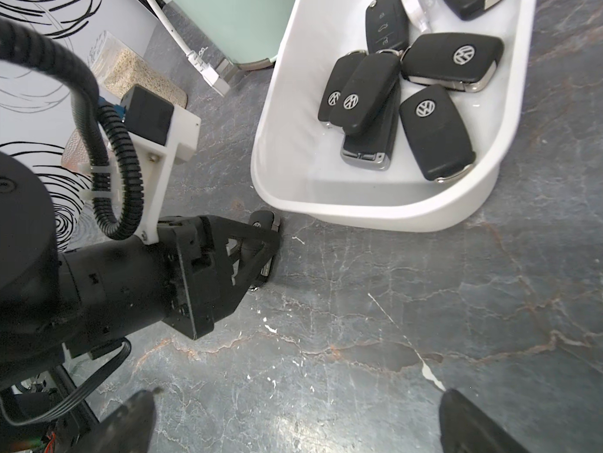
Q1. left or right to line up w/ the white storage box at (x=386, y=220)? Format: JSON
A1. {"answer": "right"}

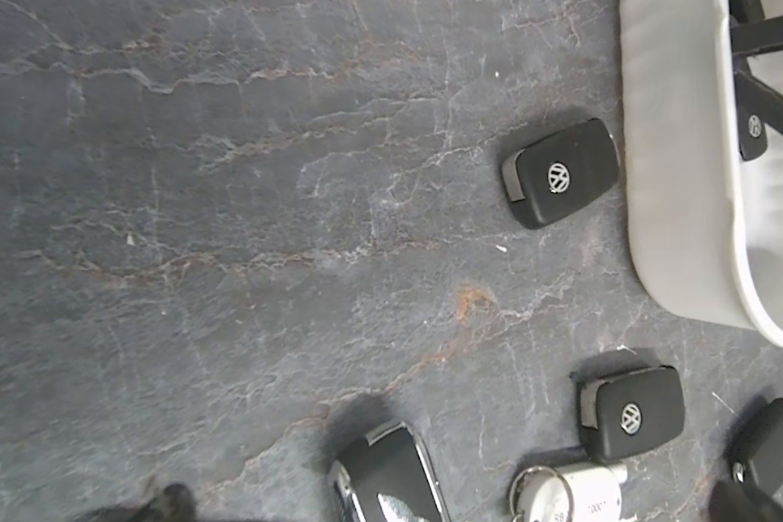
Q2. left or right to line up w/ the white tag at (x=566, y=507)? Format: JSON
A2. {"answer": "right"}

